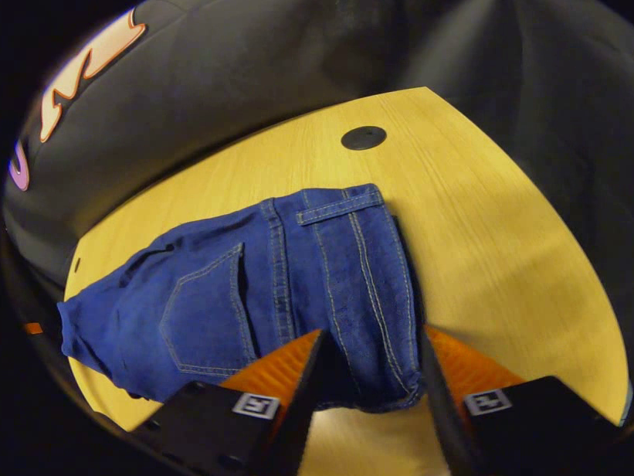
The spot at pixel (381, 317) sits 13.9 centimetres from the camera.
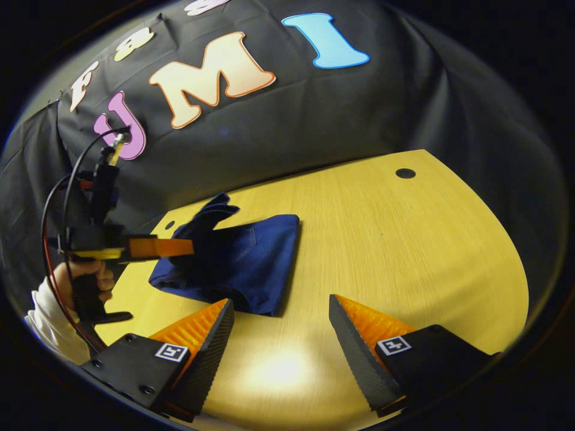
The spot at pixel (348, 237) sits 36.4 centimetres from the camera.
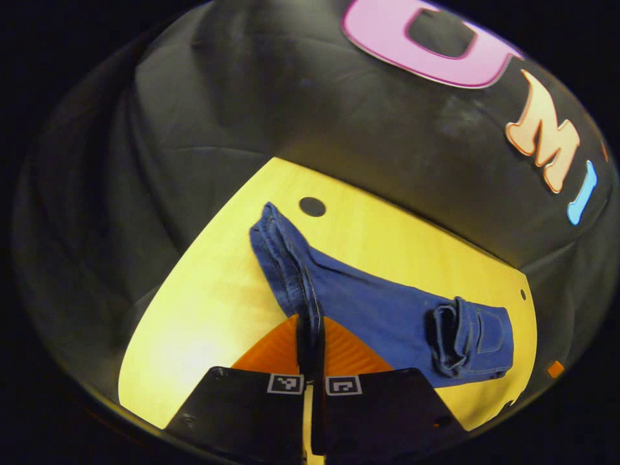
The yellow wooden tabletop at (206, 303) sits 20.4 centimetres from the camera.
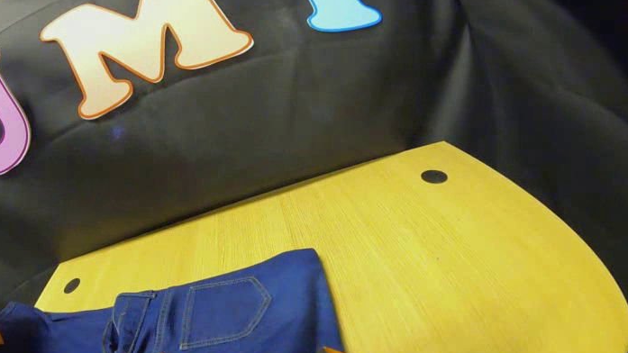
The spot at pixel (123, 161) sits 50.9 centimetres from the camera.
